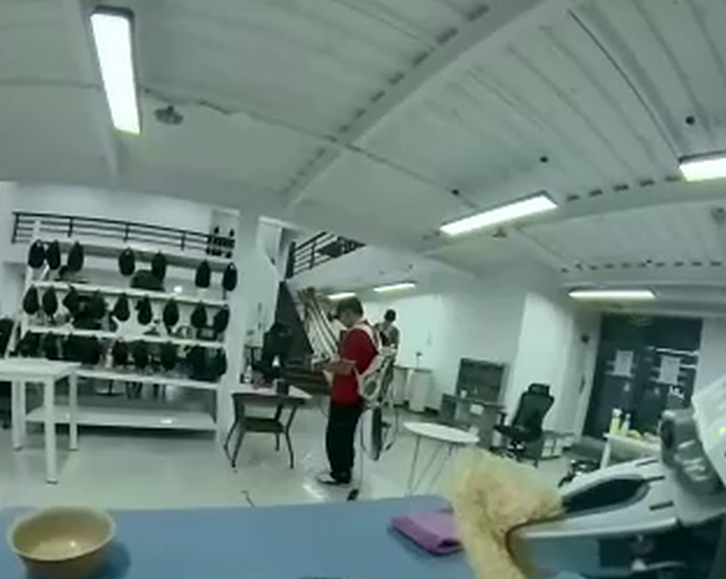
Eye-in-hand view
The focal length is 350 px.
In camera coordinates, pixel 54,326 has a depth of 2.42 m.
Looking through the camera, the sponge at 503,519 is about 0.18 m away.
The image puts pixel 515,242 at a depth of 4.50 m.
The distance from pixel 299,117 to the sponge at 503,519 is 3.01 m.
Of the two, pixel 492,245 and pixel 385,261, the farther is pixel 385,261.
